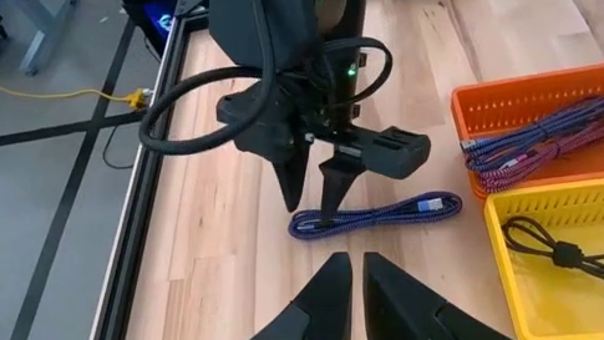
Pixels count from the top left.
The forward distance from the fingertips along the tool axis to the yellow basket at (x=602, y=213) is 20 cm.
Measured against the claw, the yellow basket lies right.
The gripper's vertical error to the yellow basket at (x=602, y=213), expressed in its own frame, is 6 cm down.
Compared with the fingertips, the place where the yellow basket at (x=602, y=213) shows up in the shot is higher.
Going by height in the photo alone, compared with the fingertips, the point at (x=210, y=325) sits lower.
